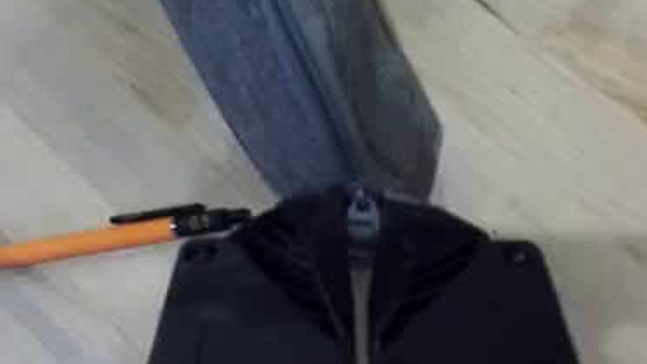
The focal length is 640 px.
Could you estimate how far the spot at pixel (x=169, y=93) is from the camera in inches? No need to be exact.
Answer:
12 inches
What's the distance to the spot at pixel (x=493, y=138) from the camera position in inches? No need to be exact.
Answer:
11 inches
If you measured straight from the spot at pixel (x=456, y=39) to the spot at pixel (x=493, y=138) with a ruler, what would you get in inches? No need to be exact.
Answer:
2 inches
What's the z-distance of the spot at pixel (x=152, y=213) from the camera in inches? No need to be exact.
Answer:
12 inches
